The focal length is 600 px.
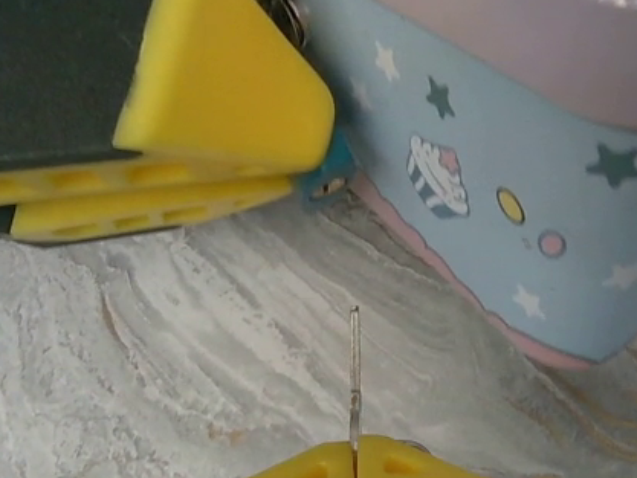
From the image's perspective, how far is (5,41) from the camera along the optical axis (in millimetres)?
81

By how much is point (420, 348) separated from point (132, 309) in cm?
9.9

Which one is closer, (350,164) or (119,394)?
(350,164)

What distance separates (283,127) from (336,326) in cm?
8.9

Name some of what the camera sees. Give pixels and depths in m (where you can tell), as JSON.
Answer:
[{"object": "padlock", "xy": [333, 168], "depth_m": 0.112}, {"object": "thin silvery key", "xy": [355, 374]}]

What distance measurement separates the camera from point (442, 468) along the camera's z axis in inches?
3.10

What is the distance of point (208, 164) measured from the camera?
0.318 feet

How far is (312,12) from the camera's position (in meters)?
0.110

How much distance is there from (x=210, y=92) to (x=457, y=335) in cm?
10.5

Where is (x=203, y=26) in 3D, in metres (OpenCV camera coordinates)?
(-0.017, -0.032, 0.090)

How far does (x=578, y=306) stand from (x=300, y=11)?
73mm

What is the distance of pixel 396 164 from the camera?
0.379ft

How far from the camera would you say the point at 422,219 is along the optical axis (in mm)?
117

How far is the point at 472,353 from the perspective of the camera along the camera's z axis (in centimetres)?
16.2

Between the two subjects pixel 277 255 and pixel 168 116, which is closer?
pixel 168 116

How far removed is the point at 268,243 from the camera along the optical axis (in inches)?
7.82

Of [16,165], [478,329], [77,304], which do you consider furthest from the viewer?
[77,304]

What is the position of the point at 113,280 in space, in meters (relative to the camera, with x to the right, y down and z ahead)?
(-0.072, 0.015, 0.212)
